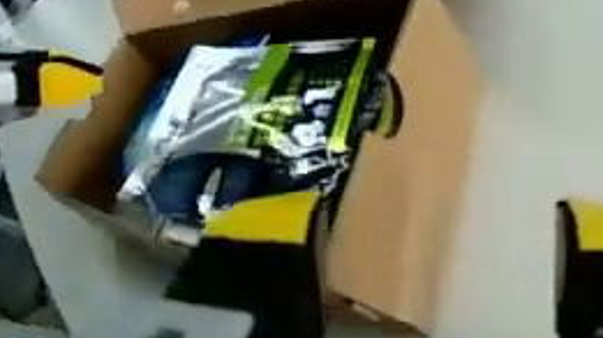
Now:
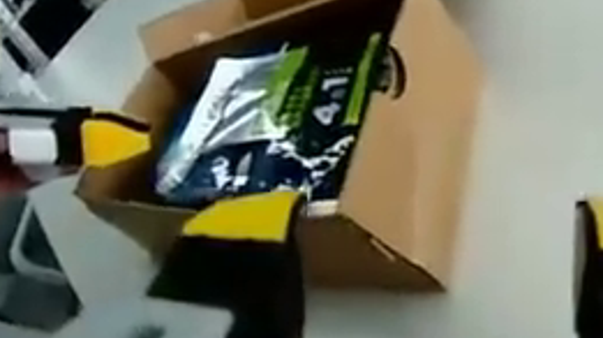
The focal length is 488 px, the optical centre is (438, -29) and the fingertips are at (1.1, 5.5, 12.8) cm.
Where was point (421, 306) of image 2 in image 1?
out of view
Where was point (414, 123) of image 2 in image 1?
[409, 153]
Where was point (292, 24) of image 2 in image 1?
[278, 14]
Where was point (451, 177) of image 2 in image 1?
[444, 211]
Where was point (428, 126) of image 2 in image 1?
[423, 155]
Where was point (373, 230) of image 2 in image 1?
[356, 294]
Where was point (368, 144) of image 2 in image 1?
[355, 193]
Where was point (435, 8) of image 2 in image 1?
[438, 13]
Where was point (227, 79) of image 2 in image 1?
[202, 72]
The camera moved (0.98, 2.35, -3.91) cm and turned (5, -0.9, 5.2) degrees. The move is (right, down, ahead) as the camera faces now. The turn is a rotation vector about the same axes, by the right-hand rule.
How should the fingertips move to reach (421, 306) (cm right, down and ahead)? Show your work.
In image 1: out of view, so can't triangulate
Depth by eye ≈ 20.1 cm
Right of the camera ≈ -0.9 cm
Down from the camera ≈ 16.6 cm
From the fingertips = (right, down, depth) - fingertips = (-0.9, 16.6, 20.1) - (1.1, 5.5, 12.8) = (-2.0, 11.1, 7.3) cm
Between the fingers? no
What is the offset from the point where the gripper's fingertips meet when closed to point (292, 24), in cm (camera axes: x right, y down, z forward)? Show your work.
In image 1: (278, 14)
Lens distortion: small
Without the rotation = (278, 14) rotated by (-5, 0.9, -5.2) degrees = (291, 71)
Shift in y = 71 - 24 = 47 px
Pixels from centre = 71 - (-29) = 100 px
Depth = (focal length × move down - pixels from centre × move ahead) / shift = (488 × 2.35 - 100 × (-3.91)) / 47 = (1146.8 - (-391)) / 47 = 1537.8 / 47 = 32.7 cm
Right of the camera ≈ -10.2 cm
Down from the camera ≈ 3.7 cm
From the fingertips = (right, down, depth) - fingertips = (-10.2, 3.7, 32.7) - (1.1, 5.5, 12.8) = (-11.3, -1.8, 19.9) cm
Between the fingers? no
